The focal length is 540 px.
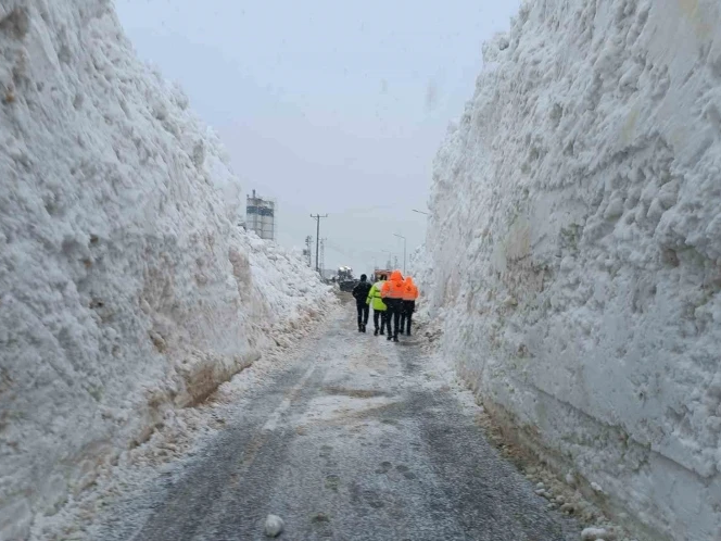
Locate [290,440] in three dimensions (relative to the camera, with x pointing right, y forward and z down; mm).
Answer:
(-775, 5986, 1880)

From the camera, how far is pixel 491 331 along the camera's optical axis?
315 inches

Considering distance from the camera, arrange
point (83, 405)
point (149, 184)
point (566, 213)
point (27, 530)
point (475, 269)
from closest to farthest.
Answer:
point (27, 530) → point (83, 405) → point (566, 213) → point (149, 184) → point (475, 269)

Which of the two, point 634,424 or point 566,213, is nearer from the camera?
point 634,424

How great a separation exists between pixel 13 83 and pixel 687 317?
18.0 ft

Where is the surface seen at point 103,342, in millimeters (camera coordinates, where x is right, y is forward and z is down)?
(-2440, 5129, 686)

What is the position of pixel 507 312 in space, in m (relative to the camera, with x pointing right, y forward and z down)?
(2.00, 7.38, 0.57)

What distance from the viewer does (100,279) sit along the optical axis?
533 cm

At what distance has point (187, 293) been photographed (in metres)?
7.82

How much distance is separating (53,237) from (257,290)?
9155mm

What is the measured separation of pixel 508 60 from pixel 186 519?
11413 millimetres

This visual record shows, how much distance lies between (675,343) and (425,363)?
7.95 metres

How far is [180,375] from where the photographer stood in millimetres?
6759

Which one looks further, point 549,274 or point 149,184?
point 149,184

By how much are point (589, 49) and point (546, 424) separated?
4168 mm

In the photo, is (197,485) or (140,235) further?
(140,235)

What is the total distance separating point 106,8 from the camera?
8.33 meters

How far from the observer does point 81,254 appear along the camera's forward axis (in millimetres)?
4979

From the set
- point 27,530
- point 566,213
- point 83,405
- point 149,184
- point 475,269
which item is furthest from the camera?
point 475,269

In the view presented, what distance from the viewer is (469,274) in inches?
429

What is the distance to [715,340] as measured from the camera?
121 inches

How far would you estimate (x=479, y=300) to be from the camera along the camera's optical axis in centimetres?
938

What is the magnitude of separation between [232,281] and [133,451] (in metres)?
5.37
